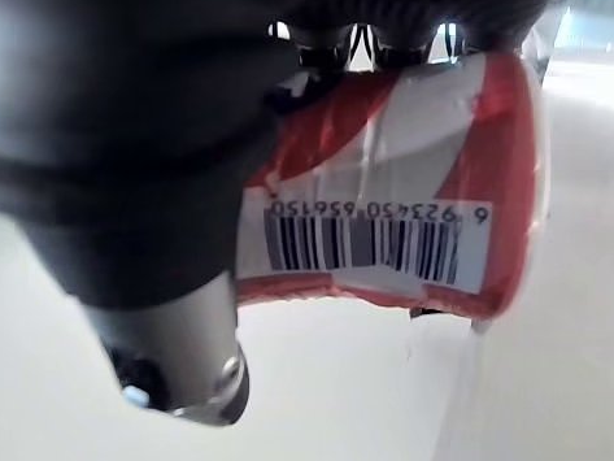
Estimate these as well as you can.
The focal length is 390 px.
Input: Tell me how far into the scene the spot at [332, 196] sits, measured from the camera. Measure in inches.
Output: I'd say 3.8 inches.
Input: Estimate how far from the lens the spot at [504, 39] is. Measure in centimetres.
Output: Around 8.9 centimetres.
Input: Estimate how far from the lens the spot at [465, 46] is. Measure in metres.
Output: 0.094 metres.
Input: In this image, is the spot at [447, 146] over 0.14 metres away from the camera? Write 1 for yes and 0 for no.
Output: 0
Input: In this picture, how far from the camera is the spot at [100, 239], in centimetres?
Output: Around 6.5 centimetres.
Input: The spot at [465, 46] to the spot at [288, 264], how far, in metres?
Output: They're about 0.070 metres apart.
